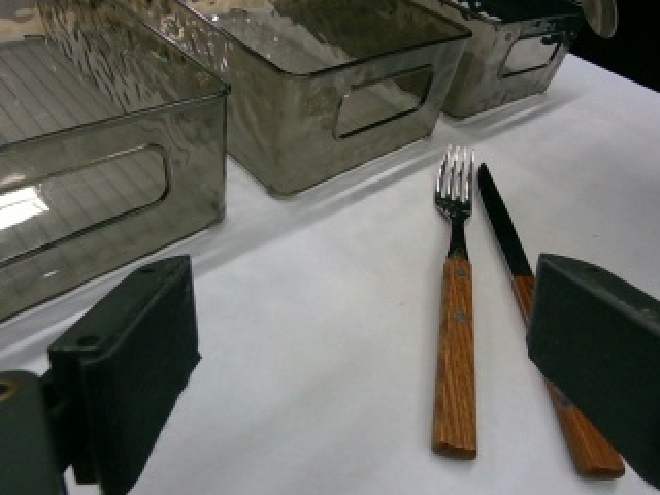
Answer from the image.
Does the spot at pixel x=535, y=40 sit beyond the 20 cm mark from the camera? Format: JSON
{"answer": true}
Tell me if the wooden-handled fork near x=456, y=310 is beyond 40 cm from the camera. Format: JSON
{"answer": false}
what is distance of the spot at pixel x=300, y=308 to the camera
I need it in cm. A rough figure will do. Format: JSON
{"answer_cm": 21}
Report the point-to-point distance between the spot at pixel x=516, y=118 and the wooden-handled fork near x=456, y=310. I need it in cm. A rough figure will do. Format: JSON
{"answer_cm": 24}
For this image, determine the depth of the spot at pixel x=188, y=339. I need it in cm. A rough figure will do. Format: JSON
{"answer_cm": 9}
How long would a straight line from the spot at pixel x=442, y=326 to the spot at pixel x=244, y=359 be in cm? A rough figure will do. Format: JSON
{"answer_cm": 9}
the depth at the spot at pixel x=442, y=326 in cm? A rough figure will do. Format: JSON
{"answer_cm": 21}
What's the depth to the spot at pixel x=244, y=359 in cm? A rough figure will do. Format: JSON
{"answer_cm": 19}
